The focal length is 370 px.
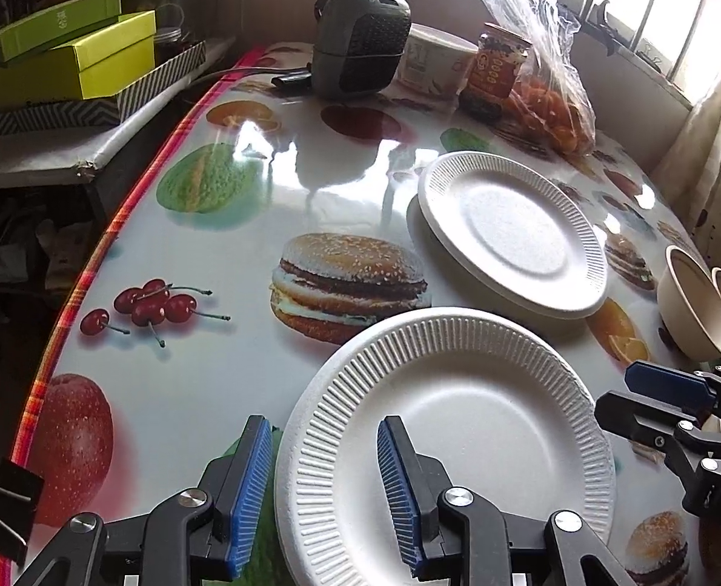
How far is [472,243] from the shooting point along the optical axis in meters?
0.255

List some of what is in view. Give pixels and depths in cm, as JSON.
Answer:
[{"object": "table", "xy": [202, 385], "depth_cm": 16.0}]

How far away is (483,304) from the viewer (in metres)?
0.228

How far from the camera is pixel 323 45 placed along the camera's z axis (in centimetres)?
31.6

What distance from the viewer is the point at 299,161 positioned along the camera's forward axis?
0.285 meters

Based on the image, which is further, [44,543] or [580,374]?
[580,374]

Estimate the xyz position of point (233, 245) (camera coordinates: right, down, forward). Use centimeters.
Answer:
(-7.6, -3.0, 21.6)

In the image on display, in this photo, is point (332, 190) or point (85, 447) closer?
point (85, 447)

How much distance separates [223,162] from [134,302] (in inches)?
5.54

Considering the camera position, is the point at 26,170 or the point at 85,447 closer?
the point at 85,447

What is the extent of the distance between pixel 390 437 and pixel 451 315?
9.4 centimetres

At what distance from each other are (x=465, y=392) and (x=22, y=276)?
2.166 ft

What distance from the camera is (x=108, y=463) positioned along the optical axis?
0.414ft

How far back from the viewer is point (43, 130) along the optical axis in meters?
0.288

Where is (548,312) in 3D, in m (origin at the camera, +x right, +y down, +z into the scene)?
(0.123, 0.010, 0.221)

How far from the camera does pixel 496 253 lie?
0.843 feet

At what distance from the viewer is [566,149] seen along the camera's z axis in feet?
1.476

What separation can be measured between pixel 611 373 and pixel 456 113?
361 mm
